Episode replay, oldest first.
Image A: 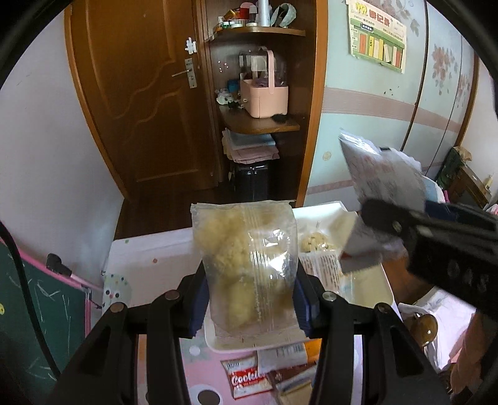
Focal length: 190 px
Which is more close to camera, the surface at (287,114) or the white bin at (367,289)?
white bin at (367,289)

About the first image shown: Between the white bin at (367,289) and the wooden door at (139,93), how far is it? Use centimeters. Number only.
139.3

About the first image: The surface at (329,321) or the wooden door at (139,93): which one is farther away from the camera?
wooden door at (139,93)

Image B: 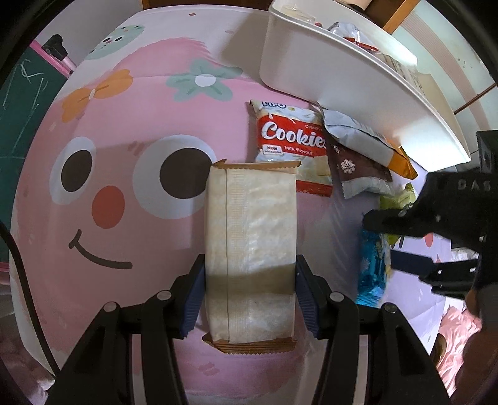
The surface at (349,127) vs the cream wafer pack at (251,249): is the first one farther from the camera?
Yes

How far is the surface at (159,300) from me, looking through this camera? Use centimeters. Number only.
7.1

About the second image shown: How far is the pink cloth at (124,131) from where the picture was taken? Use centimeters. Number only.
13.4

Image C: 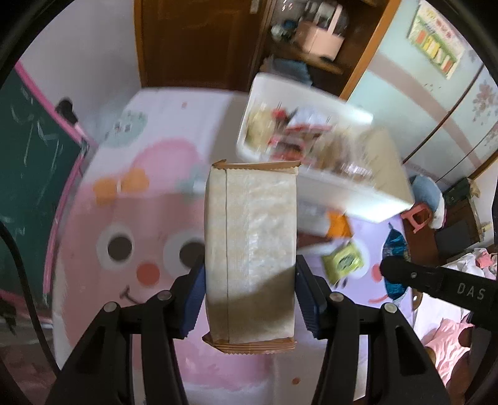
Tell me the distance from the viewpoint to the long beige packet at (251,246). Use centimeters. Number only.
10.6

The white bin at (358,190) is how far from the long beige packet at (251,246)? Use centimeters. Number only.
20.5

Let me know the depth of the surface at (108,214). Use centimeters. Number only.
24.0

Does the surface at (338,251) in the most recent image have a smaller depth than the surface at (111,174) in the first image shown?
Yes

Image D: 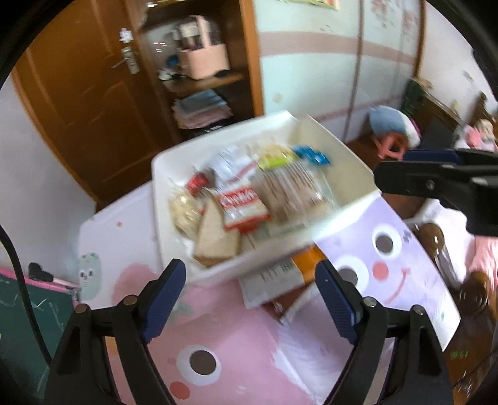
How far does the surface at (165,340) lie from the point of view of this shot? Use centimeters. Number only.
22.6

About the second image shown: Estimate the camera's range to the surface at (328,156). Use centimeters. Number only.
15.5

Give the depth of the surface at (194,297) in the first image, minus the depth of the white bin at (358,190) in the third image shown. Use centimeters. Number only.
-15.6

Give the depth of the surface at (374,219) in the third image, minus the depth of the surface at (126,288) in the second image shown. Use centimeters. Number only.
19.4

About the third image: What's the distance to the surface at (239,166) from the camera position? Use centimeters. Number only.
11.2

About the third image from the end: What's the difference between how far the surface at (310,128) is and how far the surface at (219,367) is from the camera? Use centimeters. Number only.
3.4

